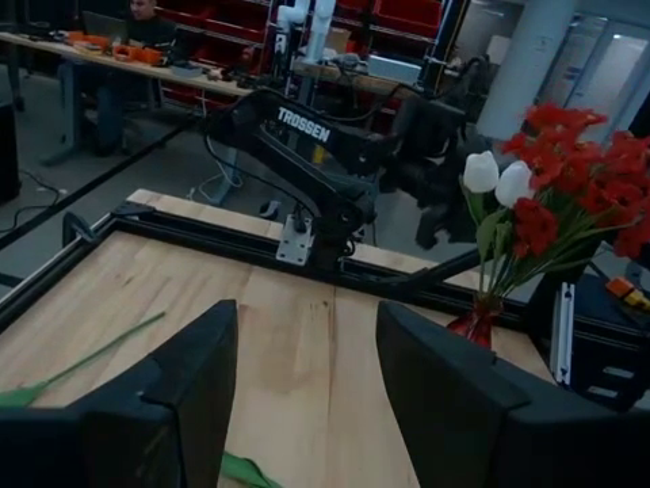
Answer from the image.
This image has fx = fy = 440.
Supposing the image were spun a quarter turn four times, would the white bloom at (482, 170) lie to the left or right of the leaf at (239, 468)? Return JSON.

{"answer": "right"}

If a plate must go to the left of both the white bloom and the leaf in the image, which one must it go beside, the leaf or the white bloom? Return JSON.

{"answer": "the leaf"}

